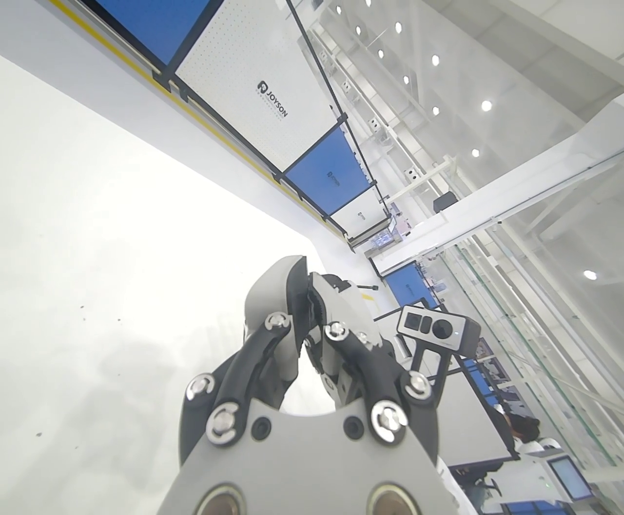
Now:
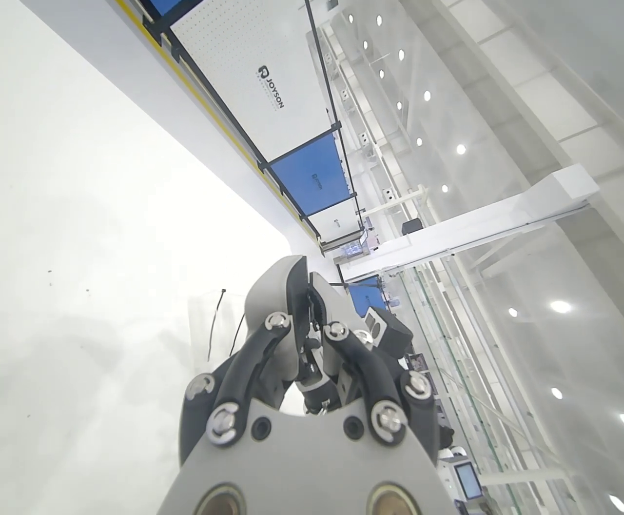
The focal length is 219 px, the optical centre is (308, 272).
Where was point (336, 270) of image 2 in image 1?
[369, 264]
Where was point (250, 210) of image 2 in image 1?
[268, 218]
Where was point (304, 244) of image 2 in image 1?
[331, 244]
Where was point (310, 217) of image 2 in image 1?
[333, 216]
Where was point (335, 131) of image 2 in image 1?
[342, 124]
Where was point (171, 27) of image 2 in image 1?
[176, 72]
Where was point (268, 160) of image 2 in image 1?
[282, 170]
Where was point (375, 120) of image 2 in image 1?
[383, 103]
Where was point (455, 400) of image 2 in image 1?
[534, 385]
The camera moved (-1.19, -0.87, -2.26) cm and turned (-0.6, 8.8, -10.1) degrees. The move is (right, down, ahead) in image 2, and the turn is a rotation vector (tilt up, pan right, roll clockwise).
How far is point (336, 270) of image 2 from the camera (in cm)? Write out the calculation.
Match in image 1: (369, 264)
Lens distortion: small
With the camera's turn undone = (369, 264) rotated by (0.6, -8.8, 10.1) degrees = (335, 270)
Parallax in x = 335 - 336 = -1 px, too small to triangulate
Estimated depth ≈ 455.5 cm
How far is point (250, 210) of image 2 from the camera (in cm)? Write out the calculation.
Match in image 1: (268, 218)
Lens distortion: small
With the camera's turn undone = (268, 218) rotated by (0.6, -8.8, 10.1) degrees = (243, 204)
Parallax in x = 243 - 250 = -7 px, too small to triangulate
Estimated depth ≈ 57.8 cm
